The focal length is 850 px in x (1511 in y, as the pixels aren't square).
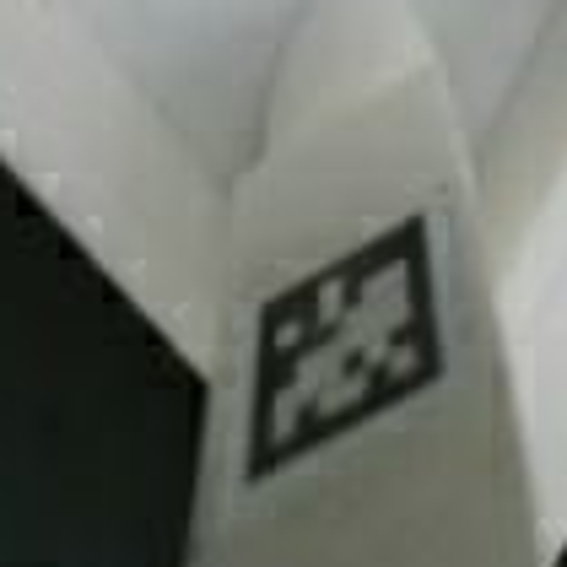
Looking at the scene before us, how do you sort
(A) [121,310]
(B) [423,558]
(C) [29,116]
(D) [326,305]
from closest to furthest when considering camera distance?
(B) [423,558]
(D) [326,305]
(C) [29,116]
(A) [121,310]

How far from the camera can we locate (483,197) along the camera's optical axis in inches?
5.66

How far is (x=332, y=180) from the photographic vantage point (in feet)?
0.356

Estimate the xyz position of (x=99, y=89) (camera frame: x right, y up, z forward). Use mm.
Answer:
(-30, 18, 139)

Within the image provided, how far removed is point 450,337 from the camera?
2.99 inches

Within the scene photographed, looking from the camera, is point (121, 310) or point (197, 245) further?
point (121, 310)

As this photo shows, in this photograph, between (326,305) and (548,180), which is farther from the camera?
(548,180)

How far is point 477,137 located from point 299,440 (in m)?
0.082

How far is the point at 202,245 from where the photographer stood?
0.449 feet

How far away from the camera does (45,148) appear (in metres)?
0.124

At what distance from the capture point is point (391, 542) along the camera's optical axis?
67 millimetres

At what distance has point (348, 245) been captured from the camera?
0.321 feet

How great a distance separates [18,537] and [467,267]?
0.403 feet

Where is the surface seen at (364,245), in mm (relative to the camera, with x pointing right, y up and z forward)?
(9, 2, 96)

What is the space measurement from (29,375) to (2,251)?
15mm

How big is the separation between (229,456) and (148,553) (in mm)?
101

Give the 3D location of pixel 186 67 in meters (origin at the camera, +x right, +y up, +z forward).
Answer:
(-0.017, 0.021, 0.147)

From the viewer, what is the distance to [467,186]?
0.096m

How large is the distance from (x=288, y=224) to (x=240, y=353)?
0.021 meters

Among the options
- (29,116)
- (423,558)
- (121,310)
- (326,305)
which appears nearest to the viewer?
(423,558)

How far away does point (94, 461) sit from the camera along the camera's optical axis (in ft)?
0.564
